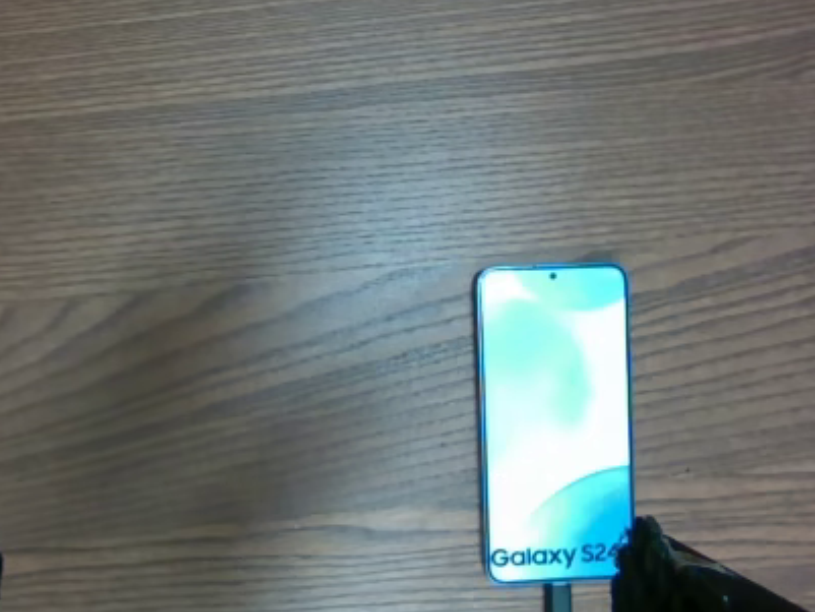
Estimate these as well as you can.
the phone near (551, 308) L/R	right
axial distance tip to the phone near (551, 308)	22.6 cm
